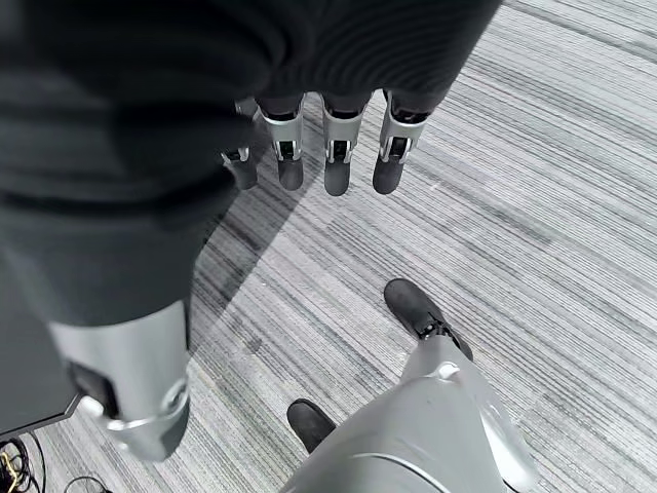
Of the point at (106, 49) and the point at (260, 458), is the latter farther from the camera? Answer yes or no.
Yes
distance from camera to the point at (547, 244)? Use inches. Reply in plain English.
I'd estimate 20.7 inches.
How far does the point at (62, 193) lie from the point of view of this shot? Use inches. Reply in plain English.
The point at (62, 193) sits about 2.0 inches away.
